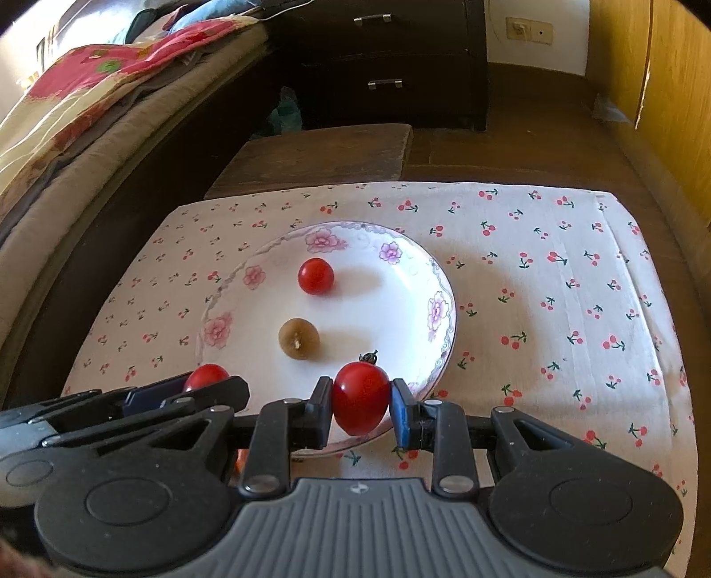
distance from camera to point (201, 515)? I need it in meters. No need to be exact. 0.04
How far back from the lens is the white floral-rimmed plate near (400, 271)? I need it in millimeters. 243
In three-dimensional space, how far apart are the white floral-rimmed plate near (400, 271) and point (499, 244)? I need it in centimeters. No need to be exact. 9
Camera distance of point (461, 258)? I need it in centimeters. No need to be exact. 26
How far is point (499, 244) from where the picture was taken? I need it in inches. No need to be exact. 10
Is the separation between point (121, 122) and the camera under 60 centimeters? yes
